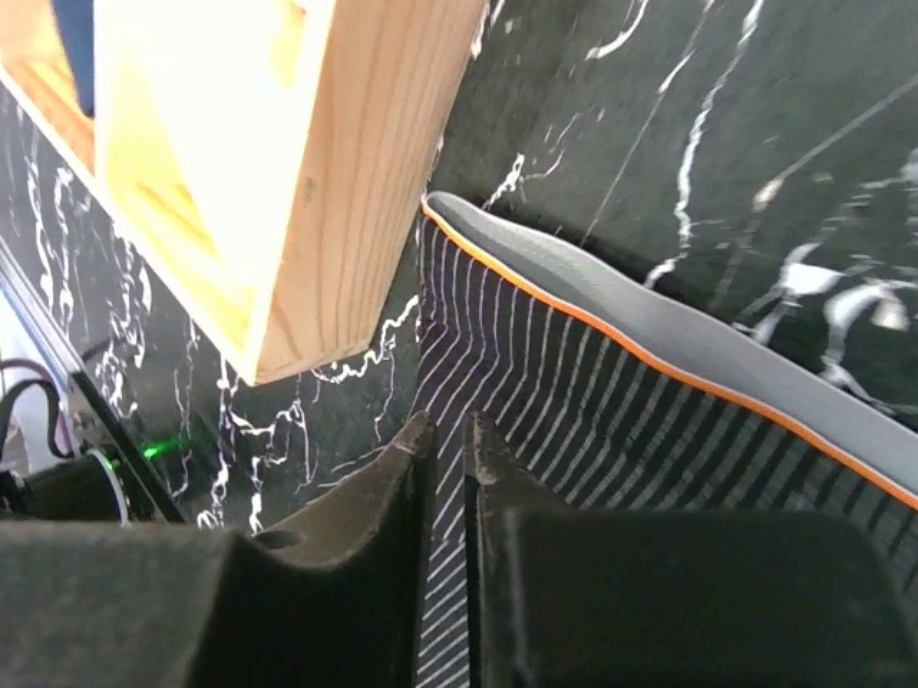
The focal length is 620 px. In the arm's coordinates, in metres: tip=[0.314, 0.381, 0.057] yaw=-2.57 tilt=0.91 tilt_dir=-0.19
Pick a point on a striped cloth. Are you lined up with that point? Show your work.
Striped cloth: pixel (628, 440)
Where the gripper would land if lowered straight down: (544, 382)
Gap right in the picture ≈ 0.027 m
Gap up in the picture ≈ -0.009 m
Picture right, in the arm's axes = (cos(yaw), sin(yaw)) = (cos(-2.57), sin(-2.57)) = (-0.841, -0.541)
Picture up, in the arm's axes = (-sin(yaw), cos(yaw)) = (0.541, -0.841)
Move = gap right × picture right + gap up × picture up = 0.027 × (-0.841, -0.541) + (-0.009) × (0.541, -0.841) = (-0.028, -0.007) m
Target = tip + move = (0.314, 0.381) + (-0.028, -0.007) = (0.286, 0.374) m
Distance to move = √((-0.028)² + (-0.007)²) = 0.029 m
Lined up (within 0.02 m)? 0.029 ≥ 0.02, so no
